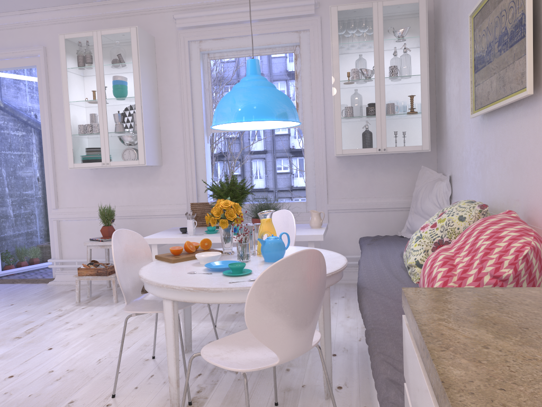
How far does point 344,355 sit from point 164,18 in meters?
3.72

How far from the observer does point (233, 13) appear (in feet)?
15.0

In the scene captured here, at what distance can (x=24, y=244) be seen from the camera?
19.2 feet

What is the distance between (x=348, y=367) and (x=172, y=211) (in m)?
2.79

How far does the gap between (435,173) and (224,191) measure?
6.19 feet

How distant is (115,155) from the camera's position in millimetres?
4545

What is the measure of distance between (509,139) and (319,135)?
2.34 meters

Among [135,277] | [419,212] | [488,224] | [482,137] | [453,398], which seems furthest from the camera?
[419,212]

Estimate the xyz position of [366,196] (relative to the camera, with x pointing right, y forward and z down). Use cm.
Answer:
(93, 457, -6)

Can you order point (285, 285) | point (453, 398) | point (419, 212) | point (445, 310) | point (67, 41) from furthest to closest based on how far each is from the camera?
point (67, 41), point (419, 212), point (285, 285), point (445, 310), point (453, 398)

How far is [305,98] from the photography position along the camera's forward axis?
4627mm

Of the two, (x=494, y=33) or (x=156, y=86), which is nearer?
(x=494, y=33)

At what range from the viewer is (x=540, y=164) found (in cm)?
202

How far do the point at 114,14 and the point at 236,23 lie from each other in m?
1.30

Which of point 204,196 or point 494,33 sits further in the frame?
point 204,196

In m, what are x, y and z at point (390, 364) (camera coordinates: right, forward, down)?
(0.39, 1.51, 0.52)

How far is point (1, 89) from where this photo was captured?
5.62m

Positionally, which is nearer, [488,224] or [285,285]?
[285,285]

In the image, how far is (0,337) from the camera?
11.3 feet

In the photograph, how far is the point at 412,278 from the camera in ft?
8.42

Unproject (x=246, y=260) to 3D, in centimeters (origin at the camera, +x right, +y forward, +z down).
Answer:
(-13, 260, 32)

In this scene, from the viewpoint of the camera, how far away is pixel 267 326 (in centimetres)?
163

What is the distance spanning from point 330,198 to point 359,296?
228 cm
